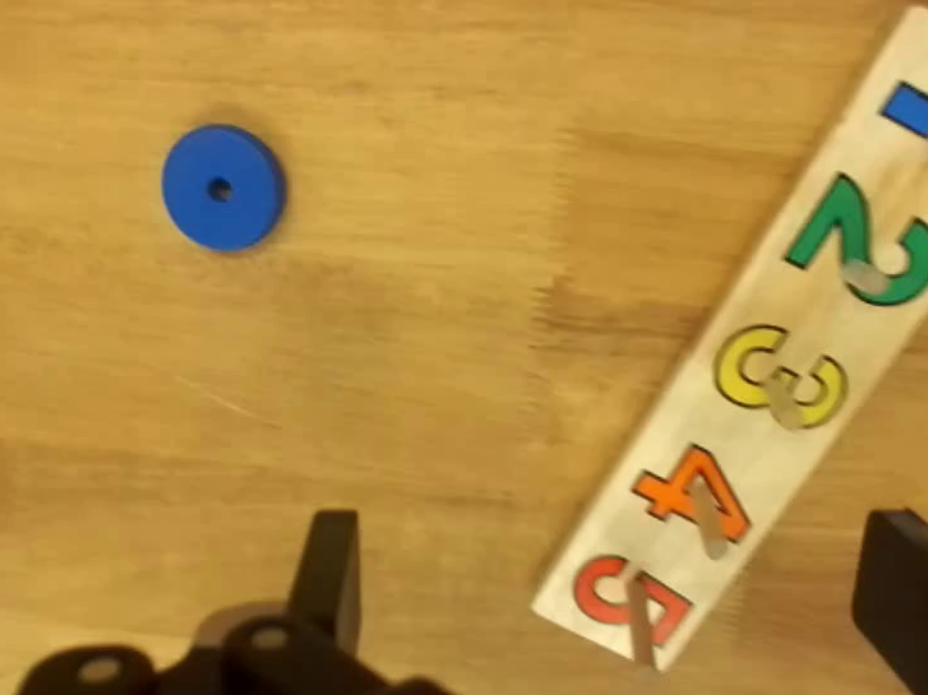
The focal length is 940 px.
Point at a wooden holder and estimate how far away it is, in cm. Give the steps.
Pixel: (735, 427)
Opposite edges: (722, 298), (870, 393)
Apparent size = √((870 - 722)² + (393 - 298)²) = 176 px
True size ≈ 5.7 cm
Distance = focal length · true size / apparent size = 940 · 5.7 / 176 = 30.4 cm
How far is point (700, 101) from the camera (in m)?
0.276
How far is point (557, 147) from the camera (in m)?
0.285
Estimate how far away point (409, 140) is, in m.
0.289
